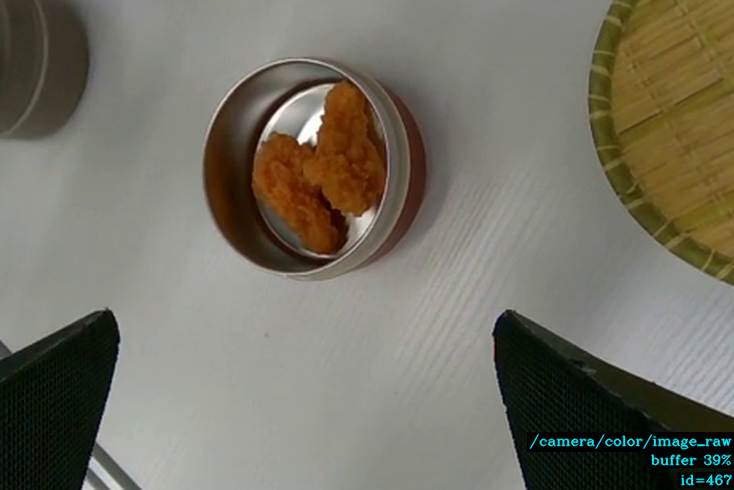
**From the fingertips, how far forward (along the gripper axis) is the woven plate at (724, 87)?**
~5.5 inches

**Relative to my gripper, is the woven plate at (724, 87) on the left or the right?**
right

